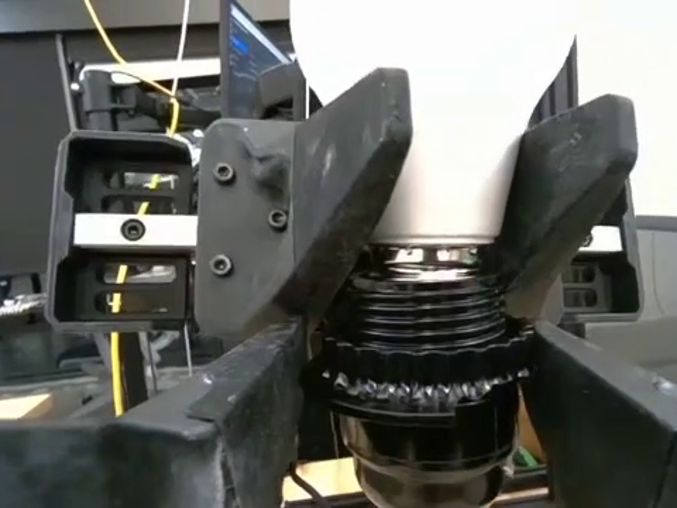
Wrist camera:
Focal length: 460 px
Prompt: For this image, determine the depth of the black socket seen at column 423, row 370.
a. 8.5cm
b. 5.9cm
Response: a

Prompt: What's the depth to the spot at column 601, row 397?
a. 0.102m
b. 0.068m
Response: b

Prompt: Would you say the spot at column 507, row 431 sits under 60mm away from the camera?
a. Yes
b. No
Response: b

